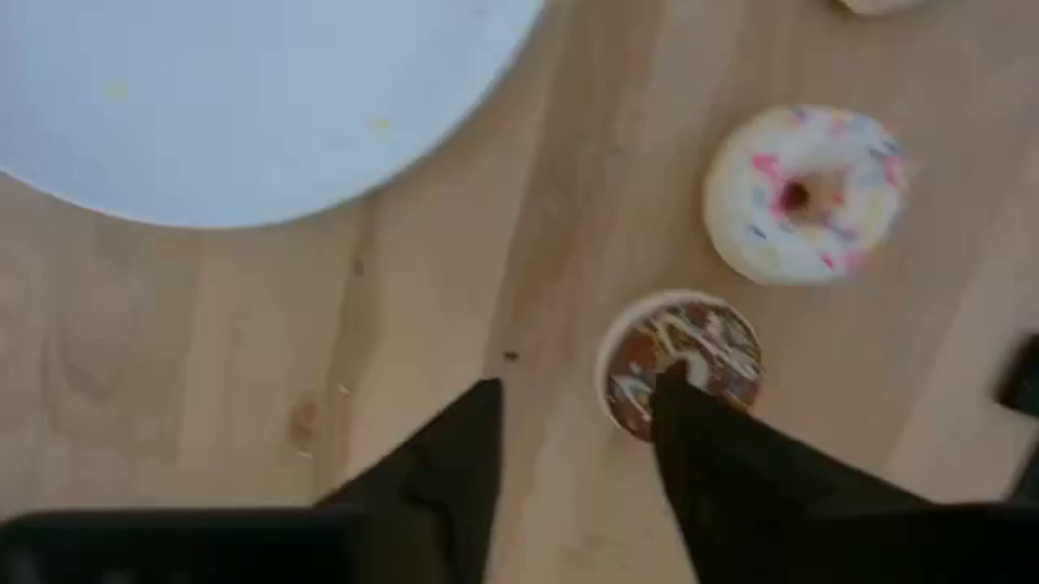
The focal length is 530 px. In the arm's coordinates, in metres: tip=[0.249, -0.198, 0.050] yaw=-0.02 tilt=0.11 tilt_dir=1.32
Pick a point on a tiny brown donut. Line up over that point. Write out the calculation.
Tiny brown donut: pixel (682, 356)
Spot straight below the gripper: (552, 314)
Gap right in the picture ~ 0.033 m
Gap up in the picture ~ -0.004 m
Picture right, in the arm's axes = (cos(yaw), sin(yaw)) = (cos(-0.02), sin(-0.02)) = (1.000, -0.020)
Picture up, in the arm's axes = (-sin(yaw), cos(yaw)) = (0.020, 1.000)
Move = gap right * picture right + gap up * picture up = 0.033 * (1.000, -0.020) + (-0.004) * (0.020, 1.000) = (0.033, -0.005) m
New position = tip + move = (0.249, -0.198) + (0.033, -0.005) = (0.282, -0.203) m
Distance to move = sqrt(0.033**2 + (-0.005)**2) = 0.033 m
Lined up before moving (within 0.02 m)? 0.033 >= 0.02, so no
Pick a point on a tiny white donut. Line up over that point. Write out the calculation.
Tiny white donut: pixel (807, 192)
Spot straight below the gripper: (552, 314)
Gap right in the picture ~ 0.067 m
Gap up in the picture ~ 0.038 m
Picture right, in the arm's axes = (cos(yaw), sin(yaw)) = (cos(-0.02), sin(-0.02)) = (1.000, -0.020)
Picture up, in the arm's axes = (-sin(yaw), cos(yaw)) = (0.020, 1.000)
Move = gap right * picture right + gap up * picture up = 0.067 * (1.000, -0.020) + 0.038 * (0.020, 1.000) = (0.068, 0.037) m
New position = tip + move = (0.249, -0.198) + (0.068, 0.037) = (0.317, -0.161) m
Distance to move = sqrt(0.068**2 + 0.037**2) = 0.077 m
Lined up before moving (within 0.02 m)? 0.077 >= 0.02, so no
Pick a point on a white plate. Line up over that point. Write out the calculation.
White plate: pixel (244, 81)
Spot straight below the gripper: (552, 314)
Gap right in the picture ~ -0.086 m
Gap up in the picture ~ 0.068 m
Picture right, in the arm's axes = (cos(yaw), sin(yaw)) = (cos(-0.02), sin(-0.02)) = (1.000, -0.020)
Picture up, in the arm's axes = (-sin(yaw), cos(yaw)) = (0.020, 1.000)
Move = gap right * picture right + gap up * picture up = -0.086 * (1.000, -0.020) + 0.068 * (0.020, 1.000) = (-0.085, 0.070) m
New position = tip + move = (0.249, -0.198) + (-0.085, 0.070) = (0.164, -0.128) m
Distance to move = sqrt((-0.085)**2 + 0.070**2) = 0.110 m
Lined up before moving (within 0.02 m)? 0.110 >= 0.02, so no
